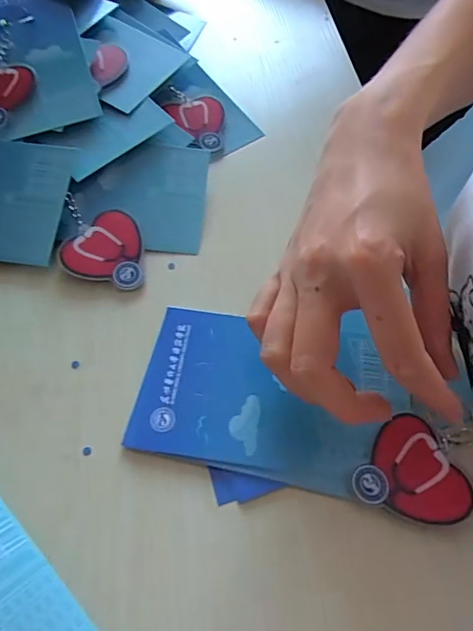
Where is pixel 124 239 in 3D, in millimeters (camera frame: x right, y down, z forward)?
(-70, -48, 304)

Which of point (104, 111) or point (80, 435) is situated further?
point (104, 111)

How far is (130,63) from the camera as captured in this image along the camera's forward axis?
0.351m

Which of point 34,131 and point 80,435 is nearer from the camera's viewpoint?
point 80,435

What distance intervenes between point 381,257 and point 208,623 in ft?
0.546

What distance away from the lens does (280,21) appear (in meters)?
0.636

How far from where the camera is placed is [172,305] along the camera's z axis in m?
0.286

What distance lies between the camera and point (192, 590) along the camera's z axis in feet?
0.726

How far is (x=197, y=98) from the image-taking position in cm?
37.1

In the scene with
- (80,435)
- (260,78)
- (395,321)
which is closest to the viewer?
(395,321)

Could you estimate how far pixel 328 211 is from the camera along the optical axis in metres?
0.224

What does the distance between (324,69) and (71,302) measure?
64.6 cm

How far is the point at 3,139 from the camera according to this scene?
316 millimetres

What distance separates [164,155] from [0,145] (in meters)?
0.107

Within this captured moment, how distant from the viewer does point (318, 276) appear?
21.1cm

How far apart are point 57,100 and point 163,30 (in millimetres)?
138

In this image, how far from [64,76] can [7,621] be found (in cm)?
31.9

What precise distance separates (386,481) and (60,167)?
261 mm

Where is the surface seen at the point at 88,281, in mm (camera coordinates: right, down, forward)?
(-87, -20, 291)

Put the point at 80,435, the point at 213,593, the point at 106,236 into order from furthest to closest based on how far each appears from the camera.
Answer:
the point at 106,236 > the point at 80,435 > the point at 213,593

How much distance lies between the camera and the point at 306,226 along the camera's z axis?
0.233 metres

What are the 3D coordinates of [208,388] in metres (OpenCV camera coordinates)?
(-0.014, 0.037, 0.260)

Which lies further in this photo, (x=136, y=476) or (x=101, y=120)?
(x=101, y=120)
